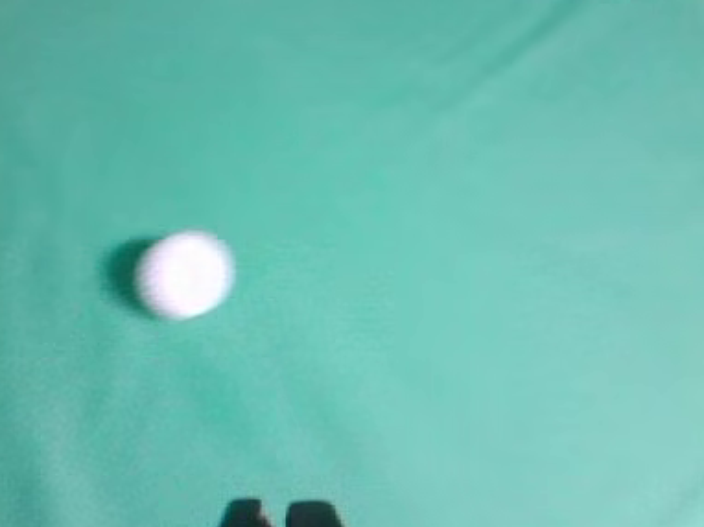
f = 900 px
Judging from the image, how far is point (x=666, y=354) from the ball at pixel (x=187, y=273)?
Around 9.7 inches.
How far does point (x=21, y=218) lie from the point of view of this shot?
Around 20.4 inches.
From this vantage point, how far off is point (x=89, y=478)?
Around 17.7 inches.
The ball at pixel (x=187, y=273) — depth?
Around 18.6 inches.
